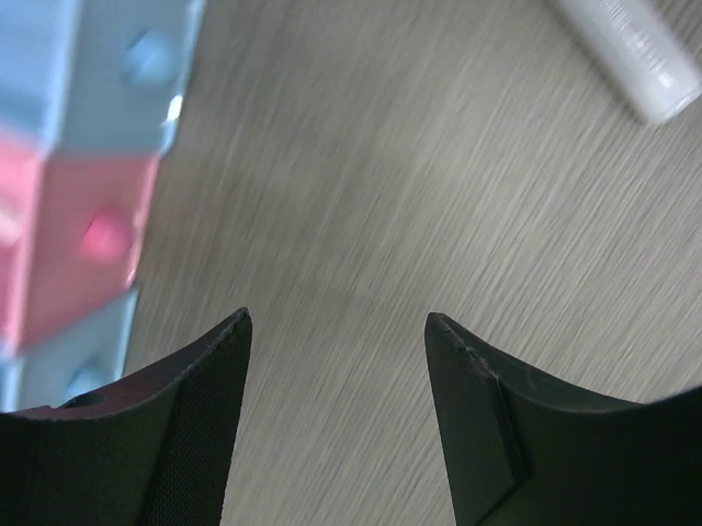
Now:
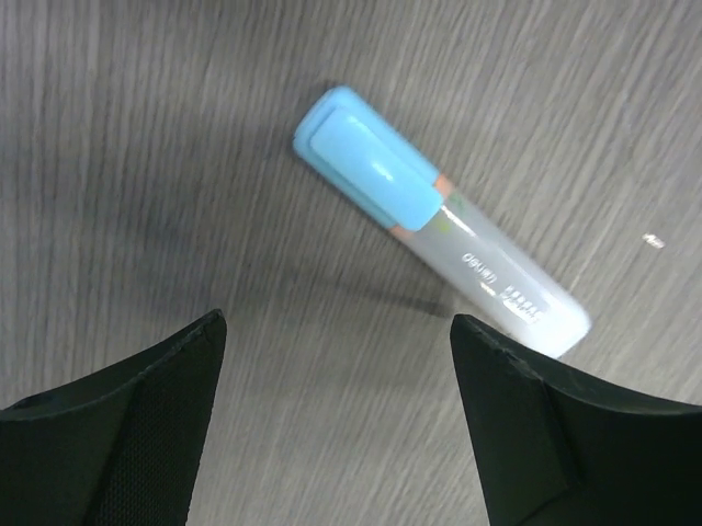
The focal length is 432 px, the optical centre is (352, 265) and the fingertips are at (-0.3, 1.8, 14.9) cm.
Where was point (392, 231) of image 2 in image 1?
out of view
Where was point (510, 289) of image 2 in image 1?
[642, 33]
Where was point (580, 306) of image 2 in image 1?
[693, 64]
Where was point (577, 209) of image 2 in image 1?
out of view
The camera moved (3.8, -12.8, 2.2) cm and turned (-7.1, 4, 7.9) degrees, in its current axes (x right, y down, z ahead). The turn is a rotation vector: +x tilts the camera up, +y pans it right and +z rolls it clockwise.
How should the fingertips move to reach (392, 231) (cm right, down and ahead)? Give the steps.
Match in image 1: out of view, so can't triangulate
Depth by eye ≈ 13.4 cm
Right of the camera = (x - centre x) × depth / focal length = (392 - 352) × 13.4 / 432 = 1.2 cm
Down from the camera = (y - centre y) × depth / focal length = (231 - 265) × 13.4 / 432 = -1.1 cm
Offset = (right, down, depth) - fingertips = (1.2, -1.1, 13.4) - (-0.3, 1.8, 14.9) = (1.5, -2.9, -1.5) cm
Between the fingers? no
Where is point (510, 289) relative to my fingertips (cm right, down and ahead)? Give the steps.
Match in image 1: (642, 33)
Lens distortion: small
Without the rotation = (642, 33) rotated by (7.1, -4, -7.9) degrees = (583, -68)
Shift in y = -68 - 289 = -357 px
Pixels from centre = -68 - 265 = -333 px
Depth = (focal length × move down - pixels from centre × move ahead) / shift = (432 × (-12.8) - (-333) × 2.2) / (-357) = (-5529.6 - (-732.6)) / (-357) = -4797 / (-357) = 13.4 cm
Right of the camera = (x - centre x) × depth / focal length = (510 - 352) × 13.4 / 432 = 4.9 cm
Down from the camera = (y - centre y) × depth / focal length = (289 - 265) × 13.4 / 432 = 0.7 cm
Offset = (right, down, depth) - fingertips = (4.9, 0.7, 13.4) - (-0.3, 1.8, 14.9) = (5.2, -1.1, -1.5) cm
Between the fingers? no
